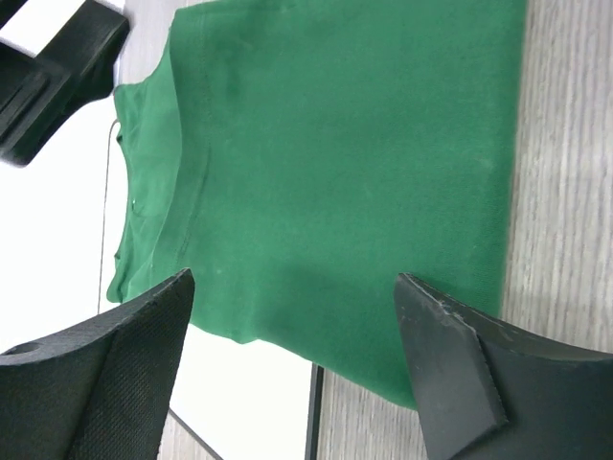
Measured from the camera, the board at (58, 220) is 480 mm away.
The picture puts the table at (565, 144) at a depth of 132 mm.
When the green shirt at (345, 183) and pixel (490, 164) are compared by distance to the camera, the closer is pixel (490, 164).
Pixel (313, 189) lies at a distance from the board at (58, 220) of about 428 mm.
A straight line from the green shirt at (345, 183) to the table at (565, 144) would be 91 mm long.
Pixel (313, 189) sits 199 mm from the camera.
Looking through the camera, pixel (489, 87) is about 146 mm away.
Of pixel (340, 203) and pixel (297, 372), the one with the larger depth is pixel (297, 372).
